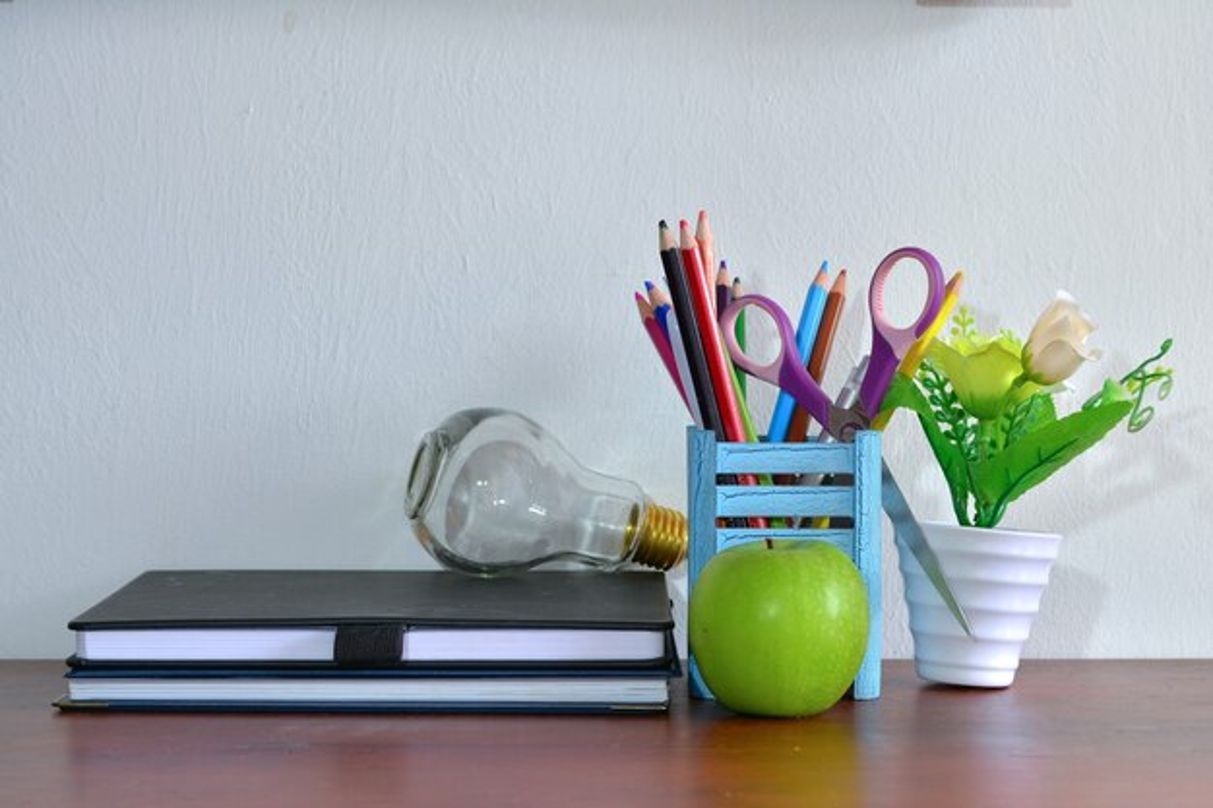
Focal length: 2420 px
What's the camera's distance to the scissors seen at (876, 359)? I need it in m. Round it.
0.90

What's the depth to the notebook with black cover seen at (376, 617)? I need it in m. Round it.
0.85

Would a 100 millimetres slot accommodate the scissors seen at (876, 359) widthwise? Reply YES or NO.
YES

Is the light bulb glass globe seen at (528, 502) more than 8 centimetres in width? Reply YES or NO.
NO

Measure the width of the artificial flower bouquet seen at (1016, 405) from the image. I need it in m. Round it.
0.10

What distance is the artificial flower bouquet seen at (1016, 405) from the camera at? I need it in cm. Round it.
93

